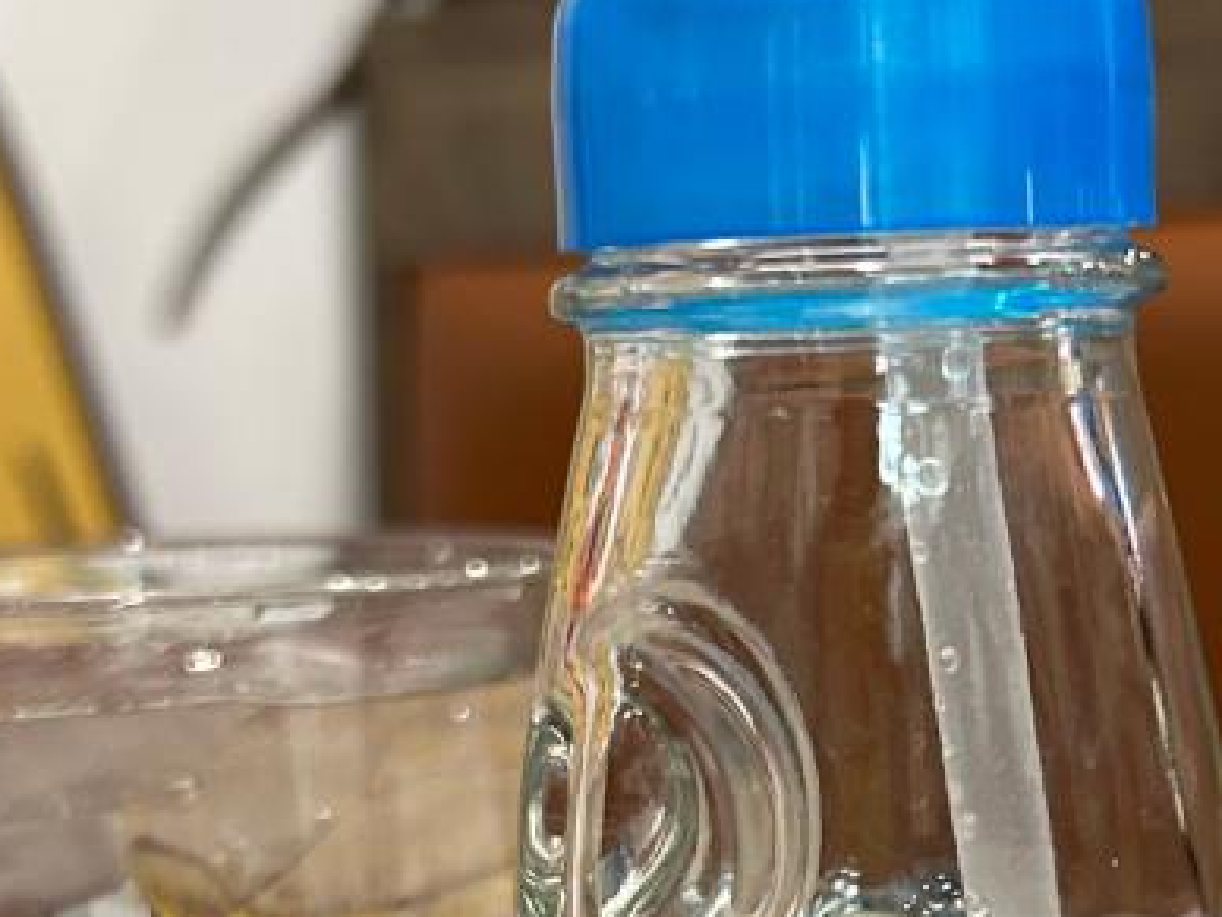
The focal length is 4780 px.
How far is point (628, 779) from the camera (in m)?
0.347
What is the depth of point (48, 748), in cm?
40.8
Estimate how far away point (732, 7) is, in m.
0.302
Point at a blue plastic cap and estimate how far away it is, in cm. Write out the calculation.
Location: (851, 67)
Endpoints: (555, 83), (1147, 48)
Size in the image = √((1147 − 555)² + (83 − 48)²) = 593 px
Physical size ≈ 3.8 cm
Depth = focal length × physical size / size in the image = 4780 × 3.8 / 593 = 30.6 cm
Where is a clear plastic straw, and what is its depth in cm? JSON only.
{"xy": [930, 382], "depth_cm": 33.2}
